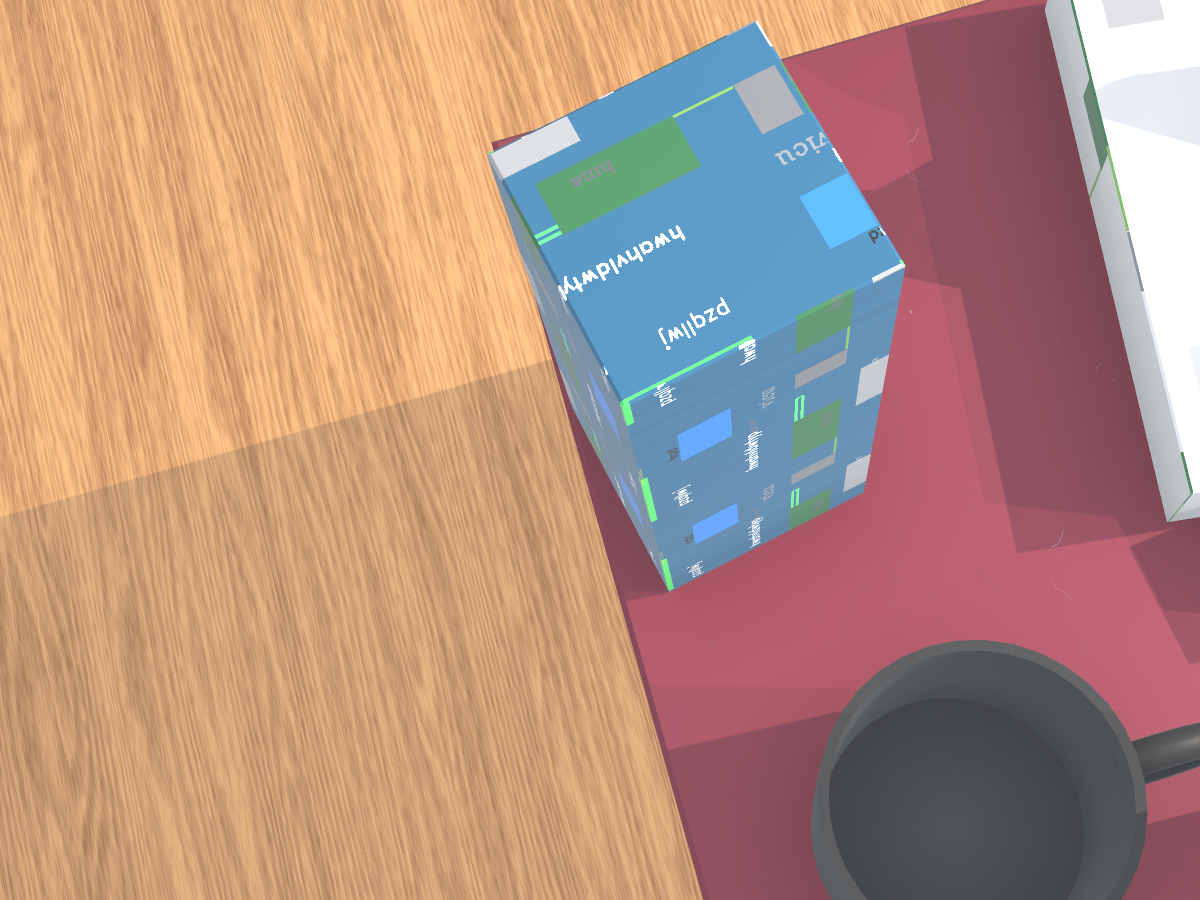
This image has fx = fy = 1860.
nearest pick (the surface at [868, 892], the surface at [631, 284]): surface at [631, 284]
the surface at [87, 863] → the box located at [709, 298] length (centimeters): 108.7
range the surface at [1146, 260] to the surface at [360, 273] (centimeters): 97.3
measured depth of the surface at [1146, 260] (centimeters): 59.5
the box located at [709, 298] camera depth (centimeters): 42.8
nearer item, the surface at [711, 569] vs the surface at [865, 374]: surface at [865, 374]
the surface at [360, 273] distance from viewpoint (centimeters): 149.2
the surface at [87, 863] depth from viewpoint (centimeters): 137.7
